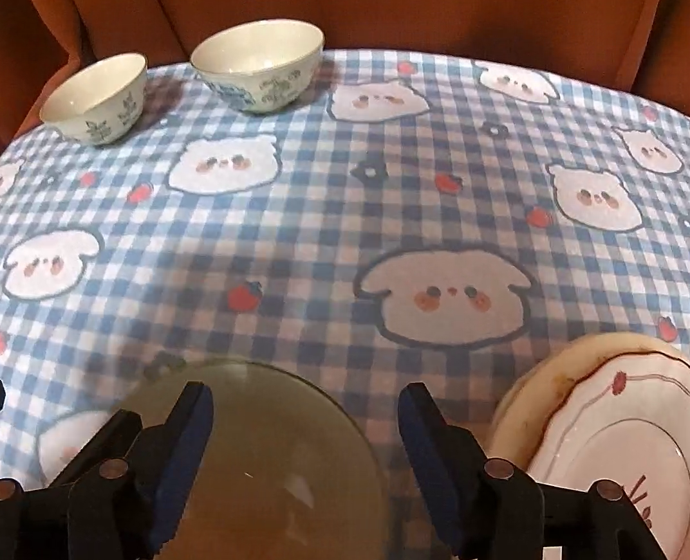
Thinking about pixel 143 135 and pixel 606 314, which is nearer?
pixel 606 314

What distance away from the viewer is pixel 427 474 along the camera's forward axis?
87 millimetres

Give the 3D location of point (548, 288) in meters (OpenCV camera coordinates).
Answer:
(0.147, 0.005, 0.258)

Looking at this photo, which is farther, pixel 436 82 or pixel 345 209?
pixel 436 82

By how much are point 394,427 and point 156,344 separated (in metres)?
0.16

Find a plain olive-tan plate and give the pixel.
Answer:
[275,500]

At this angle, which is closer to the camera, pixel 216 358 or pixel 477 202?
pixel 216 358

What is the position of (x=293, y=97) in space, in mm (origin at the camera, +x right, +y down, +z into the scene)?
(-44, -170, 339)

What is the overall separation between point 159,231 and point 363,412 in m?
0.21

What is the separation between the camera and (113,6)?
33.4 cm

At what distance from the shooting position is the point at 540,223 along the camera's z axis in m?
0.29

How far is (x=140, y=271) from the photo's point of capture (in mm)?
268

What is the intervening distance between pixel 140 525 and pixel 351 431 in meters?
0.09

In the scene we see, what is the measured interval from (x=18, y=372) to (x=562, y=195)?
472mm

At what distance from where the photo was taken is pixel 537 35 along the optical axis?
0.37 metres

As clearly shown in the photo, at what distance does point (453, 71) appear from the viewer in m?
0.41

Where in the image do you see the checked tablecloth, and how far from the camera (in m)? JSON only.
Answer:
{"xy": [307, 236], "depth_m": 0.282}

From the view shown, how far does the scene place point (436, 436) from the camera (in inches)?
3.57

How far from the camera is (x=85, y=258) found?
0.907ft
